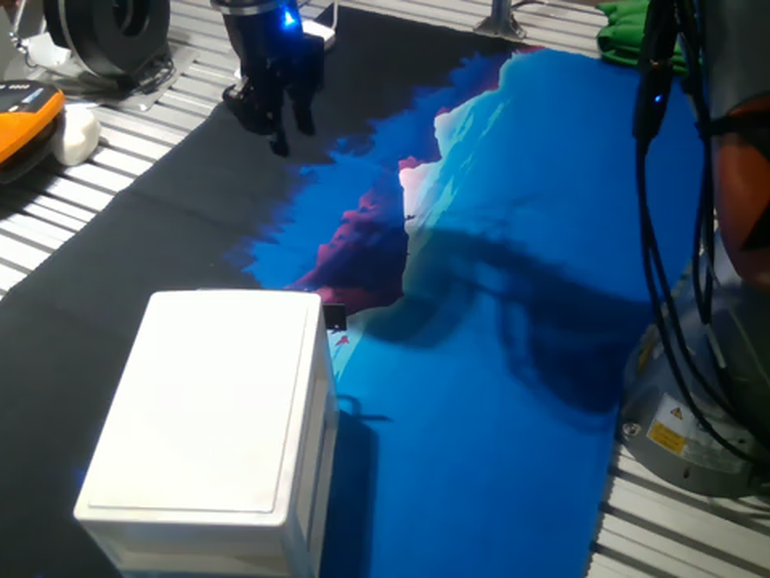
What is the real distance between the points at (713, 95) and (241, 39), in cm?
43.0
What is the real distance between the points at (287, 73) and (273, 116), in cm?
4.7
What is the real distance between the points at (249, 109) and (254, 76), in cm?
3.3
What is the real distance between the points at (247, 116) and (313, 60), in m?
0.110
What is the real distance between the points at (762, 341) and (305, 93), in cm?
51.6
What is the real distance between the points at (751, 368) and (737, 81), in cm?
27.8
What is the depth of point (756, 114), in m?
0.481
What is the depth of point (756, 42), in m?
0.468
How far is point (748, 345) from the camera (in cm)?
64.9
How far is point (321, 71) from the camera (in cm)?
81.1
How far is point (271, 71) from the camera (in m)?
0.747
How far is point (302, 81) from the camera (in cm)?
78.4
